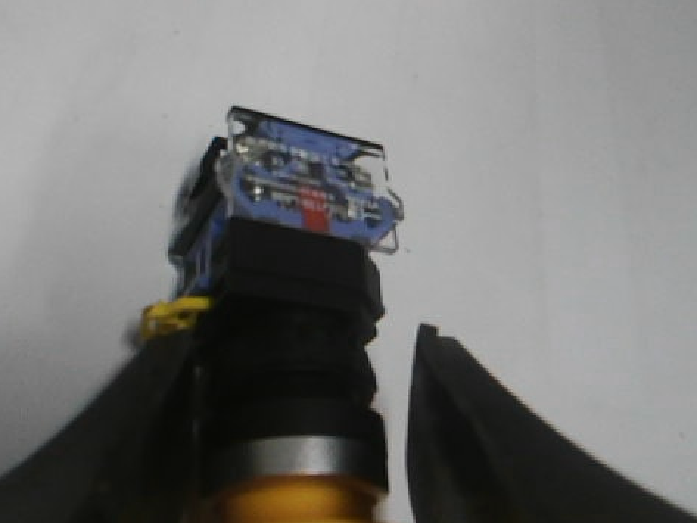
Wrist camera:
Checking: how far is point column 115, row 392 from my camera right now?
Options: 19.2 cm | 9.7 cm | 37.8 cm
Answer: 9.7 cm
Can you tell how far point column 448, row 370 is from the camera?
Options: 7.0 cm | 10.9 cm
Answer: 10.9 cm
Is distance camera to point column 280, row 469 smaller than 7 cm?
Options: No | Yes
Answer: No
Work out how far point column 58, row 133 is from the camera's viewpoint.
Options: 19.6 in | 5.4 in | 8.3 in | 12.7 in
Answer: 5.4 in
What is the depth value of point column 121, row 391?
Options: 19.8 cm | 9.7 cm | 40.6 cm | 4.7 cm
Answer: 9.7 cm
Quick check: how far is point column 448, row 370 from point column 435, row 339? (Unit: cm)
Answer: 1.2 cm
